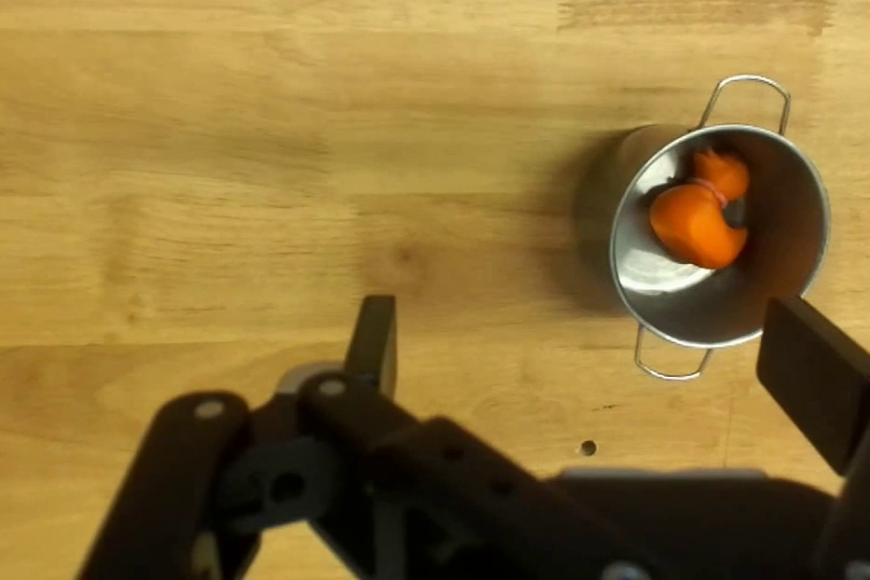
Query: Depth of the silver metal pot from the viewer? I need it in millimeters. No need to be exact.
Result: The distance from the camera to the silver metal pot is 312 millimeters.
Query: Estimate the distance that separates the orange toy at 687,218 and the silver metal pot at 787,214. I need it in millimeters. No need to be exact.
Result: The orange toy at 687,218 and the silver metal pot at 787,214 sit about 43 millimeters from each other.
